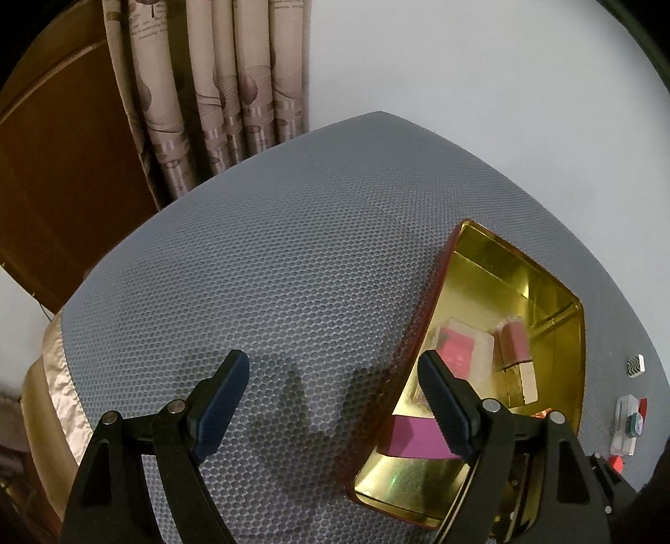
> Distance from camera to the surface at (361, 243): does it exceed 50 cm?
No.
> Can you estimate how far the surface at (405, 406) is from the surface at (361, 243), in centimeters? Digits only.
15.1
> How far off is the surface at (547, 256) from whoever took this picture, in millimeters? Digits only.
267
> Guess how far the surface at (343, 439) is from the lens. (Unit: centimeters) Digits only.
15.6
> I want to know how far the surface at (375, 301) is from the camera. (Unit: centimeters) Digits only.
21.4
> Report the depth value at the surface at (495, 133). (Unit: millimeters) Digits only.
324
